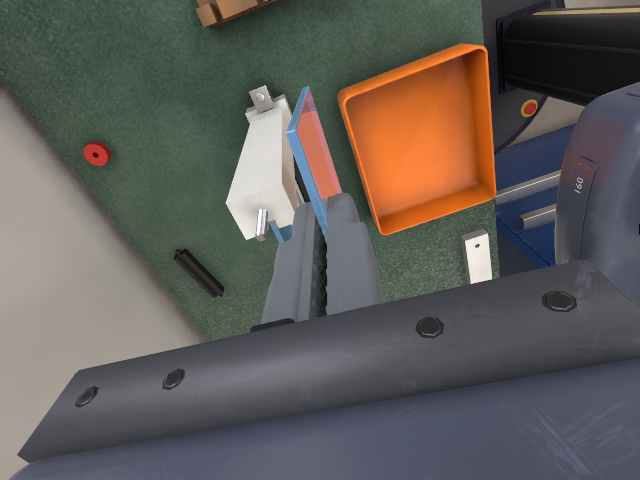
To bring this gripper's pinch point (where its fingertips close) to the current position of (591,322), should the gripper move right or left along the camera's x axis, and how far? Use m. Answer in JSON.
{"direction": "right", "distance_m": 0.036}

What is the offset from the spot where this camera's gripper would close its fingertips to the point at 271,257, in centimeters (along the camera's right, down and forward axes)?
(-7.9, 3.7, 37.8)

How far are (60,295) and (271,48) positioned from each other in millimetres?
356

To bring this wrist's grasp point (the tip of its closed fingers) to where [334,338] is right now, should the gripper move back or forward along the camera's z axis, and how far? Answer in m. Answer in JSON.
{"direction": "back", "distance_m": 0.091}

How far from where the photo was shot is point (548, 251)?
0.85m

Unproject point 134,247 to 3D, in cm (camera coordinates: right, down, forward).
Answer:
(-28.2, 1.1, 52.5)

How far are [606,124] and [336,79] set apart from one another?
0.27 meters

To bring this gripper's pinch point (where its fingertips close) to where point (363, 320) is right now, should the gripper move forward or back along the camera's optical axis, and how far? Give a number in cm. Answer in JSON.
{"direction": "back", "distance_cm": 9.0}

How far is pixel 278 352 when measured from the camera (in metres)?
0.07

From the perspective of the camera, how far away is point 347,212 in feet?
0.43

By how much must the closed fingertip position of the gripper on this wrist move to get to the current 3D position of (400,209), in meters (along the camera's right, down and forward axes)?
(0.114, -0.034, 0.348)

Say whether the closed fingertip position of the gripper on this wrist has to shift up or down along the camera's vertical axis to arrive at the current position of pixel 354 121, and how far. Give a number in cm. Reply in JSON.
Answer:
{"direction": "up", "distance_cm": 13.8}

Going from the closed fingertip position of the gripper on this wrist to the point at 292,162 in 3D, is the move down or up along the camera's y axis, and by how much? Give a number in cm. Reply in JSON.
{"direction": "up", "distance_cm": 5.7}

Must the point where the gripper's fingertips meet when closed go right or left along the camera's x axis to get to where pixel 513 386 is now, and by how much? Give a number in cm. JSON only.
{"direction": "right", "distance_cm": 2.3}

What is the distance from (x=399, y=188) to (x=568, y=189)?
0.19 m

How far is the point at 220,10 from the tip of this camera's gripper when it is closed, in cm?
29.8

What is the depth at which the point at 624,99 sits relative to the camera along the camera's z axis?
0.31 m

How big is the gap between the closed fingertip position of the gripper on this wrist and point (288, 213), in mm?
63

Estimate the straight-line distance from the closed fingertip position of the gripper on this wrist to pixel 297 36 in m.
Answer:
0.31

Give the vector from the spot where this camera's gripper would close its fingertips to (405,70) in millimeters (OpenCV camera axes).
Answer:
(90, -175, 222)
